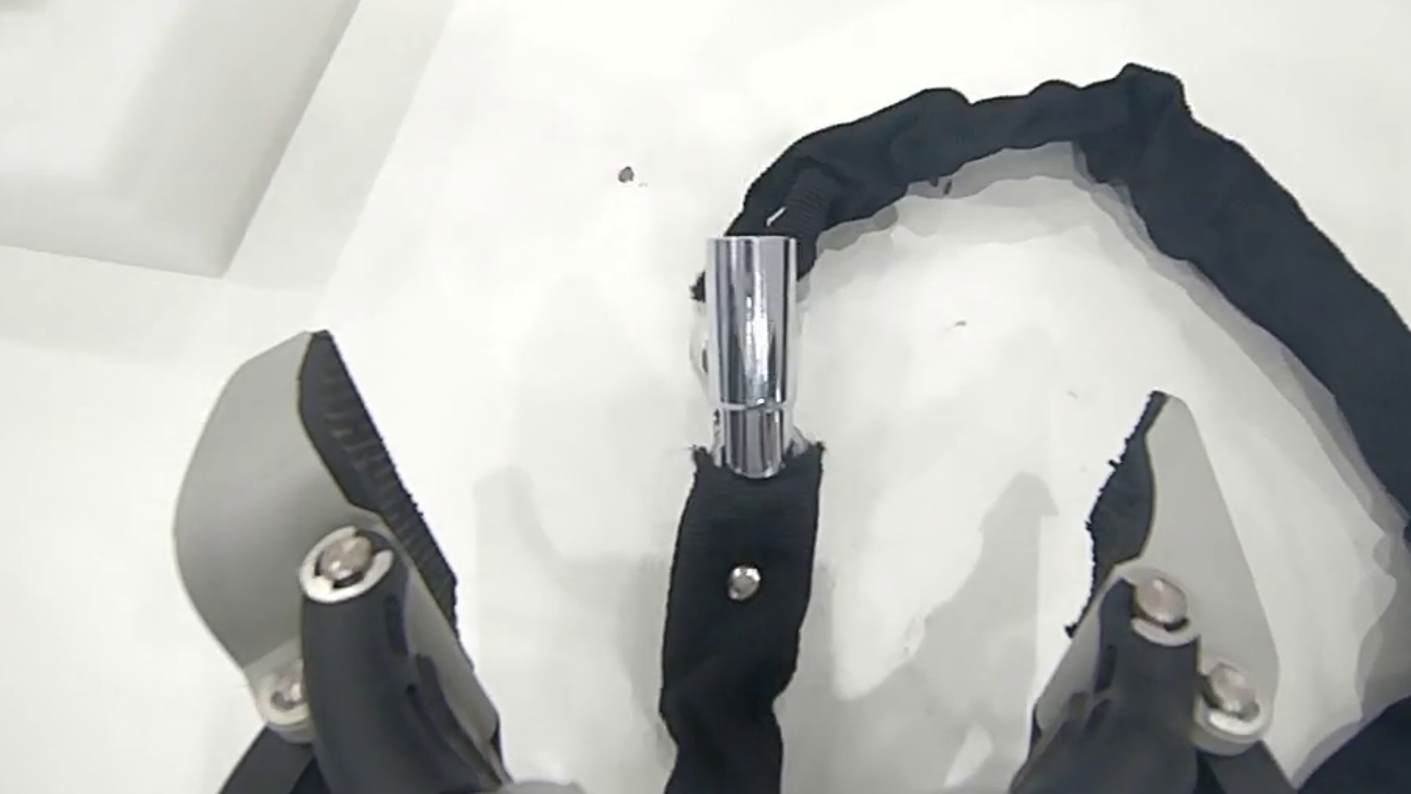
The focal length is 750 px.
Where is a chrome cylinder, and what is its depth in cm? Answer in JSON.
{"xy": [749, 275], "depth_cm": 15.2}
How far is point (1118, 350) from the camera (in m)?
0.181
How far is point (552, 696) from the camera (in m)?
0.160
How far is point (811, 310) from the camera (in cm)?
18.9
